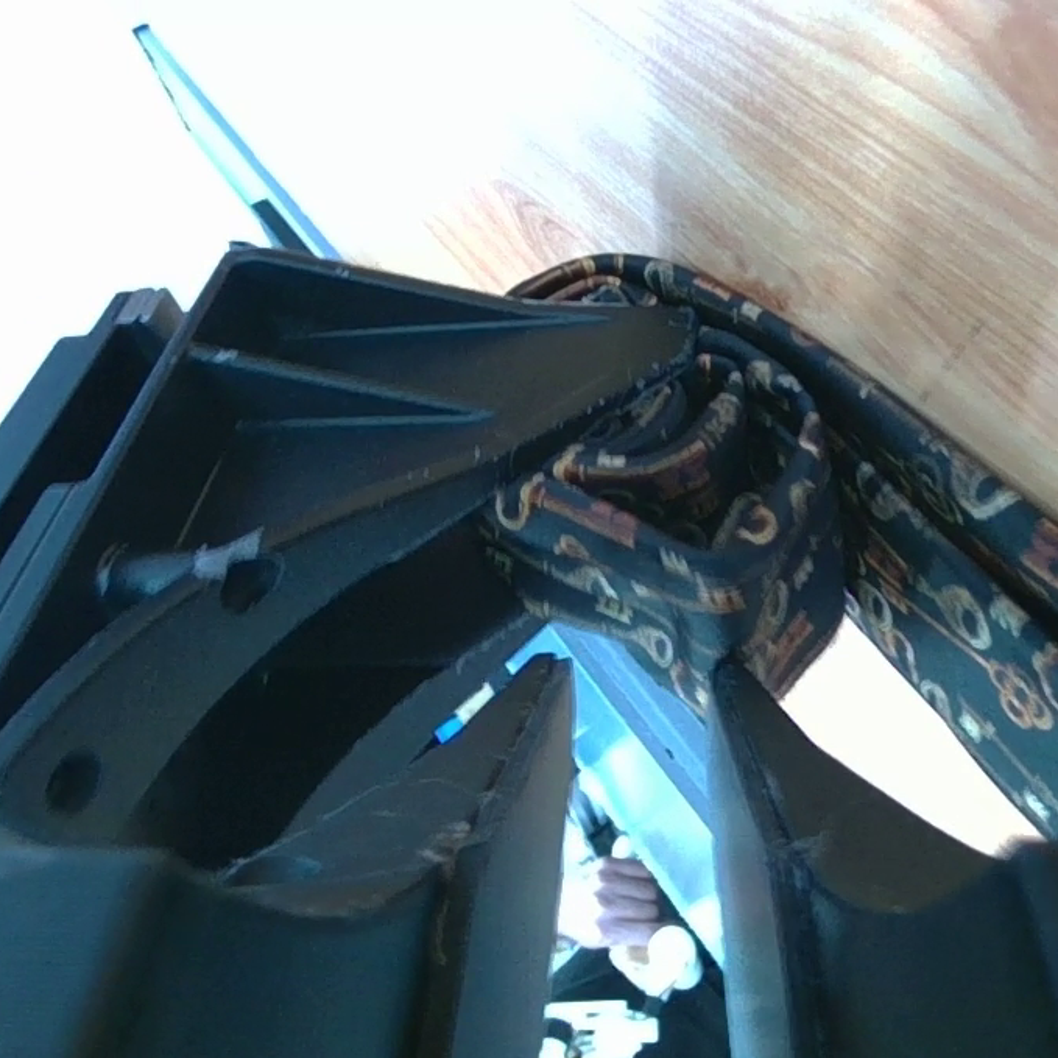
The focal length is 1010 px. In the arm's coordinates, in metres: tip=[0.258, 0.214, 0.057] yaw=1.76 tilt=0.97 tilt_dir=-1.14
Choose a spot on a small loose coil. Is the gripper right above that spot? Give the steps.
Small loose coil: at (684, 502)
Spot straight below the gripper: (668, 650)
Gap right in the image ~ -0.017 m
Gap up in the image ~ 0.007 m
Image right, in the arm's axes = (cos(yaw), sin(yaw)) = (cos(1.76), sin(1.76)) = (-0.188, 0.982)
Image up, in the arm's axes = (-sin(yaw), cos(yaw)) = (-0.982, -0.188)
Move = gap right * image right + gap up * image up = -0.017 * (-0.188, 0.982) + 0.007 * (-0.982, -0.188) = (-0.004, -0.018) m
New position = tip + move = (0.258, 0.214) + (-0.004, -0.018) = (0.254, 0.196) m
Distance to move = sqrt((-0.004)**2 + (-0.018)**2) = 0.018 m
Lined up (within 0.02 m)? 0.018 < 0.02, so yes
